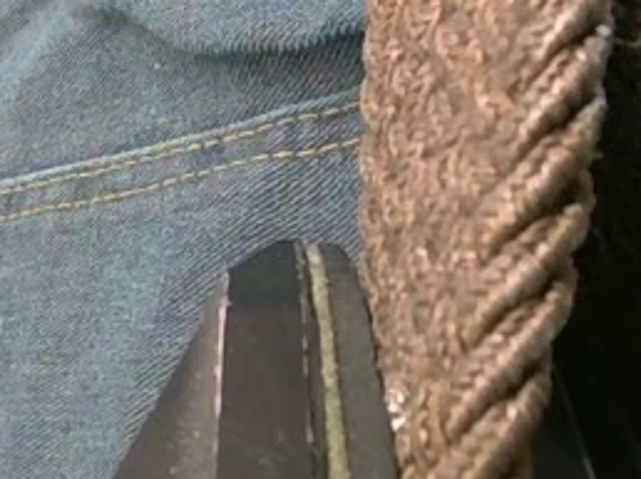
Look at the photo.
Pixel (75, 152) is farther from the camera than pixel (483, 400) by fifteen centimetres.
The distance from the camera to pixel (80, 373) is nineteen centimetres.
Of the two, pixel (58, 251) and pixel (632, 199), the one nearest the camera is pixel (632, 199).
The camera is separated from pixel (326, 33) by sixteen centimetres.
